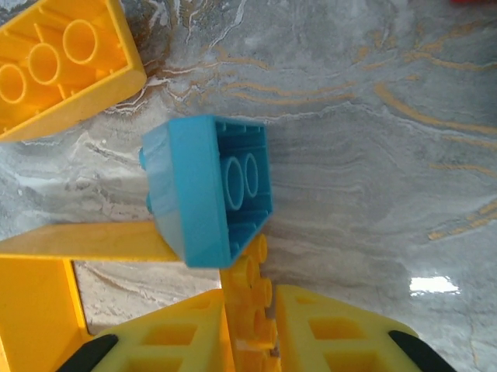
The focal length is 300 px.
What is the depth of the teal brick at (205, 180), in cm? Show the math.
Real size ≈ 3.2 cm
Edge pixels: (200, 116), (214, 268)
Size in pixels = √((214 − 200)² + (268 − 116)²) = 153 px
Depth = focal length × real size ÷ size in pixels = 300 × 3.2 ÷ 153 = 6.3 cm
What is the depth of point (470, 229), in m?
0.091
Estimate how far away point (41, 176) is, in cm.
13.2
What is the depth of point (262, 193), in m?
0.092
